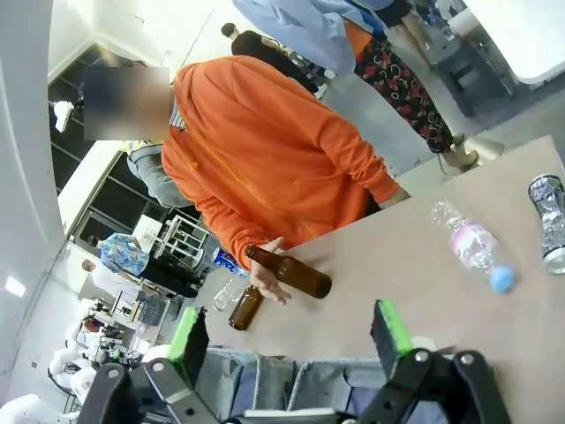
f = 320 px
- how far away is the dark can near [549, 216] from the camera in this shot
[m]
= 0.27
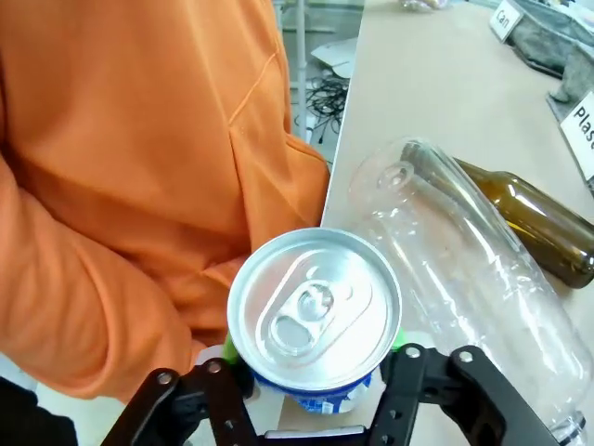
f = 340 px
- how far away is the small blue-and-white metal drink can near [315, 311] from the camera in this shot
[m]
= 0.11
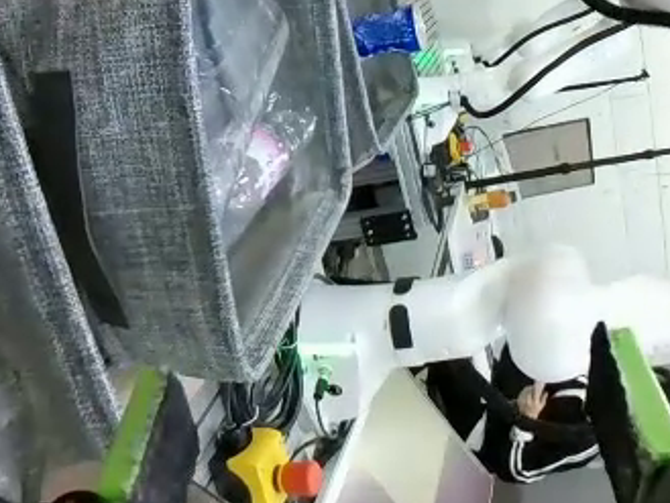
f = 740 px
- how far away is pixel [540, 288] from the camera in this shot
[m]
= 0.89
